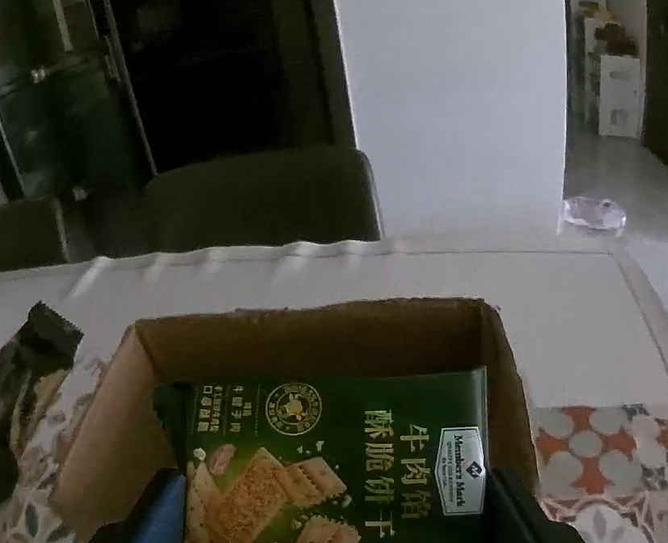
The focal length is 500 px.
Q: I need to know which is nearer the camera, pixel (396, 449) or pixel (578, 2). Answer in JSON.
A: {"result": "pixel (396, 449)"}
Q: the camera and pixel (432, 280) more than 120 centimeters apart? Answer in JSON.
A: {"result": false}
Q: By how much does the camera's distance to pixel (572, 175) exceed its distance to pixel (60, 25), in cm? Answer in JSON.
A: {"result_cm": 116.3}
